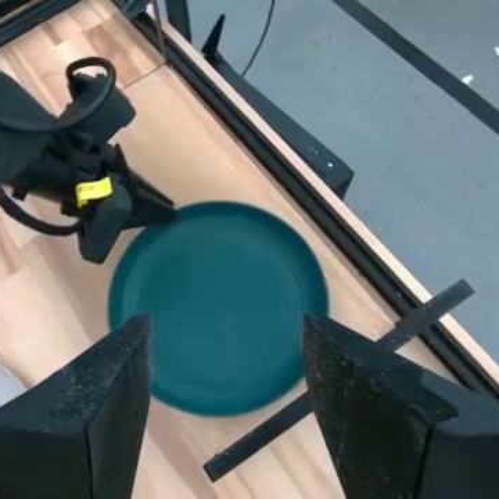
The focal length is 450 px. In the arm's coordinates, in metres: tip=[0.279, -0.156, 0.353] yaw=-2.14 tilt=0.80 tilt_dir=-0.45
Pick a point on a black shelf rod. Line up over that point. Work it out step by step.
Black shelf rod: at (287, 417)
Spot straight below the gripper: (248, 428)
Offset right in the image: about 0.024 m
Offset up in the image: about -0.005 m, ignoring height (the point only appears above the landing spot because of the viewpoint)
Image right, in the arm's axes = (cos(yaw), sin(yaw)) = (cos(-2.14), sin(-2.14)) = (-0.539, -0.842)
Image up, in the arm's axes = (-sin(yaw), cos(yaw)) = (0.842, -0.539)
Move = offset right * image right + offset up * image up = 0.024 * (-0.539, -0.842) + (-0.005) * (0.842, -0.539) = (-0.017, -0.018) m
Target = tip + move = (0.279, -0.156) + (-0.017, -0.018) = (0.262, -0.174) m
Length of the move = sqrt((-0.017)^2 + (-0.018)^2) = 0.025 m
Lined up before moving (within 0.02 m)? 0.025 >= 0.02, so no
